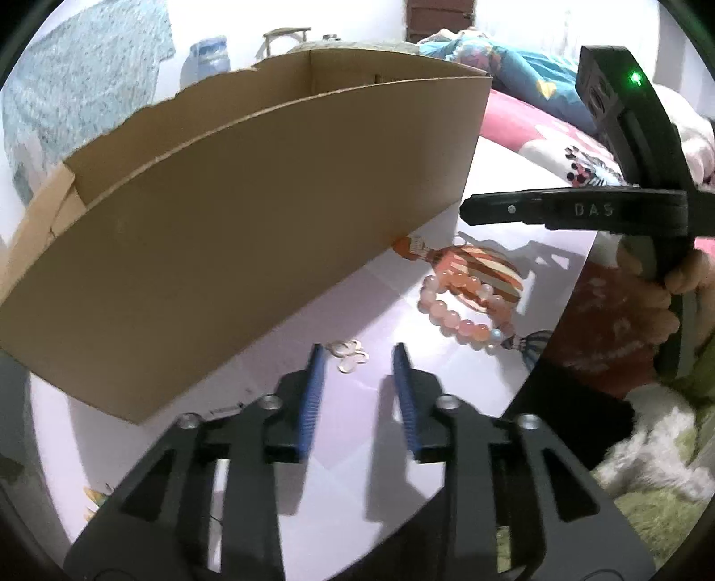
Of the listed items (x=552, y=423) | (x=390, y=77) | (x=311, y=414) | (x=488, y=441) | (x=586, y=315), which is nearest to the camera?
(x=488, y=441)

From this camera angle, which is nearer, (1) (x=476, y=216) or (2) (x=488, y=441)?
(2) (x=488, y=441)

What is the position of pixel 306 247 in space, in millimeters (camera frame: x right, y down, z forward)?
(-25, -17, 125)

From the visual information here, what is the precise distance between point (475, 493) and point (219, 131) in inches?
4.41

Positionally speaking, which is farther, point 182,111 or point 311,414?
point 182,111

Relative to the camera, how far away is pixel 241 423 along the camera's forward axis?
0.219ft

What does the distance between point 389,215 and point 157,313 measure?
0.131 m

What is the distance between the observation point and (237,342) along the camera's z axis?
0.438ft

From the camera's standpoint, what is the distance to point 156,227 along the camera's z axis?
6.5 cm

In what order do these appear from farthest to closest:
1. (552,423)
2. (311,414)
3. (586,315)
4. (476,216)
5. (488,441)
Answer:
1. (586,315)
2. (476,216)
3. (552,423)
4. (311,414)
5. (488,441)

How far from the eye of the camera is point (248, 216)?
9.0 cm

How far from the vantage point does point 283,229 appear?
10.7cm

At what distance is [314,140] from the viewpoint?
87 mm

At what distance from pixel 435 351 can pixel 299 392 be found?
8.4 centimetres

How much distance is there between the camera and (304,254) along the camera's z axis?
12.7 cm

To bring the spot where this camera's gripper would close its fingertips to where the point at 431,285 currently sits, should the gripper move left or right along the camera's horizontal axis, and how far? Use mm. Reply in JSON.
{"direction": "right", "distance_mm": 44}

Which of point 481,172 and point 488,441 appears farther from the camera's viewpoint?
point 481,172

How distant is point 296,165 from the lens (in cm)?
9.0

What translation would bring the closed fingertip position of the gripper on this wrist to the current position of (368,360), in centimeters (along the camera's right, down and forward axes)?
(0.5, 0.5, 1.0)

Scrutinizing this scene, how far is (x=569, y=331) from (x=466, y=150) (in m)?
0.300

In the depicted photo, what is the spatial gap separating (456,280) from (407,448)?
4.16 inches

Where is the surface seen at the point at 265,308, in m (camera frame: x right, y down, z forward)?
(-0.048, 0.012, 0.133)

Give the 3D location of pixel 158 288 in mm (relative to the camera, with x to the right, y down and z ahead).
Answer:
(-71, 1, 78)

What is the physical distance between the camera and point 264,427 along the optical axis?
0.222 feet

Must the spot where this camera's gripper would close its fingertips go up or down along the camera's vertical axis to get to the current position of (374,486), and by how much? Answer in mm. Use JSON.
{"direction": "down", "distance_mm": 59}

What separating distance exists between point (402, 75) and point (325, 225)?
16.8 centimetres

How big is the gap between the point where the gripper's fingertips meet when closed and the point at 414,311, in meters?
0.047
